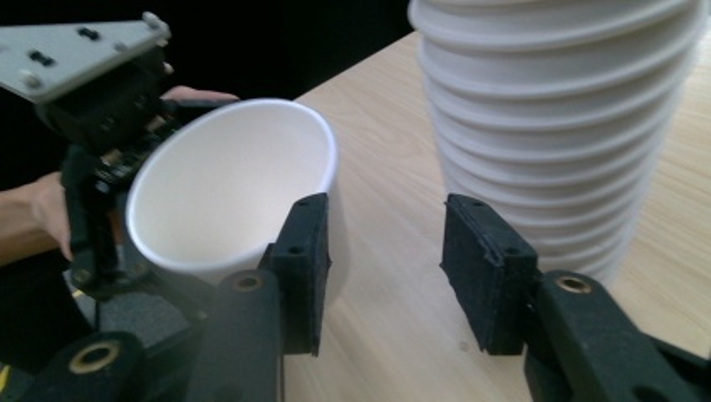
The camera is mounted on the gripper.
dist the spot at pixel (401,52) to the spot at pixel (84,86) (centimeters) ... 46
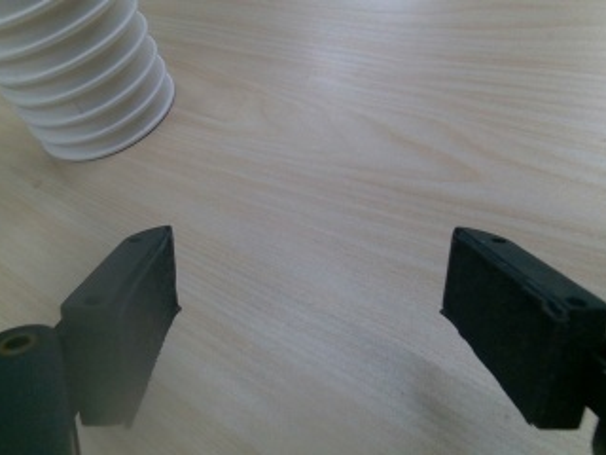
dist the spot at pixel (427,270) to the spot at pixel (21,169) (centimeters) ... 23
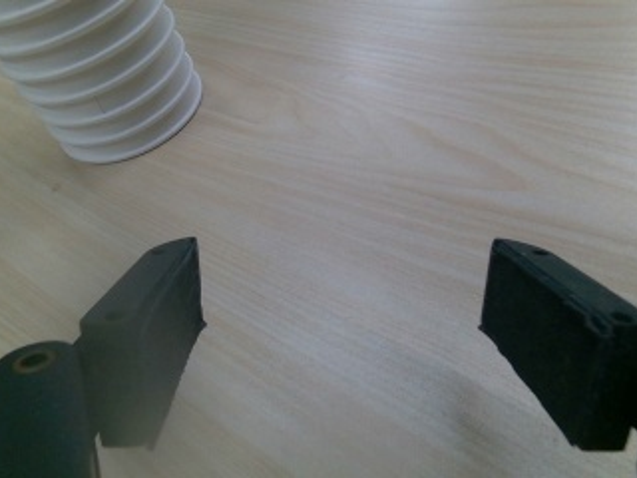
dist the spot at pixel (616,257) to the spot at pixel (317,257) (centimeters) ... 10
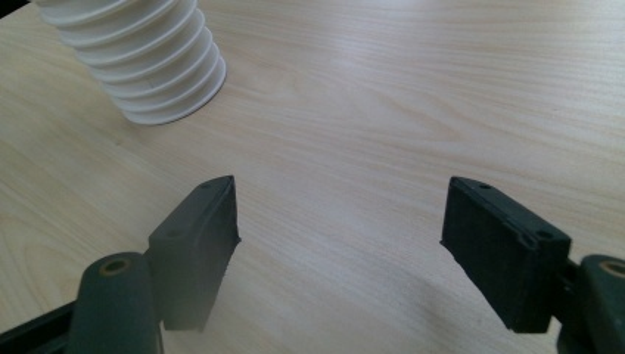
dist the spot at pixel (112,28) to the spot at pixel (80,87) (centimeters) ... 14
